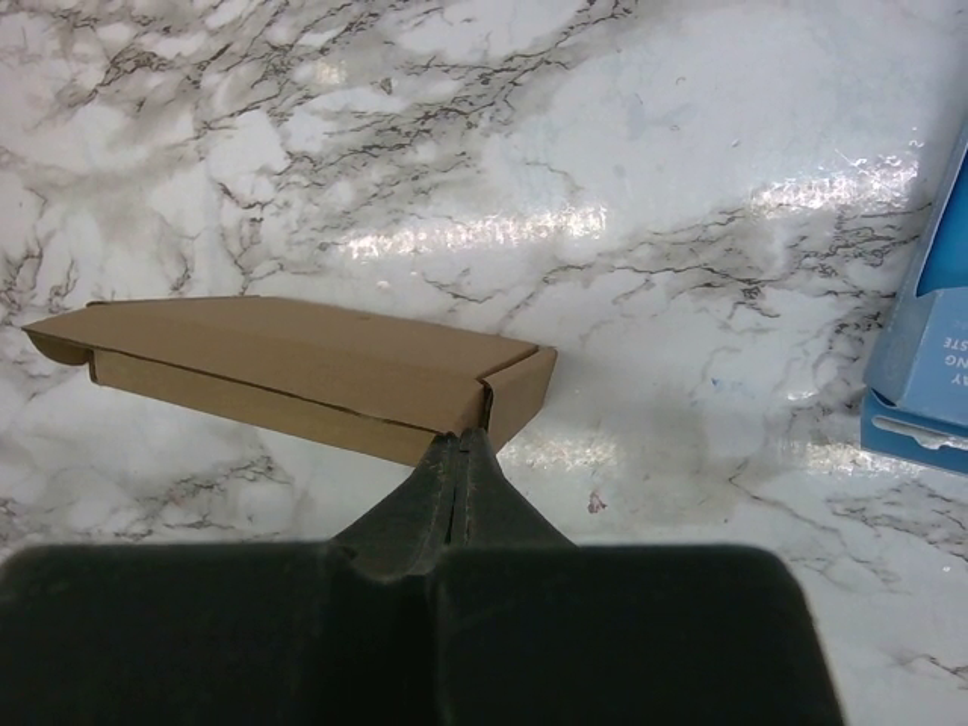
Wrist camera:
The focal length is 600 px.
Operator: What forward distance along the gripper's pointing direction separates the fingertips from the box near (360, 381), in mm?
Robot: 25 mm.
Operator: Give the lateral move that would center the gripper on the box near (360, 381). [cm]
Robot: Left by 3.0 cm.
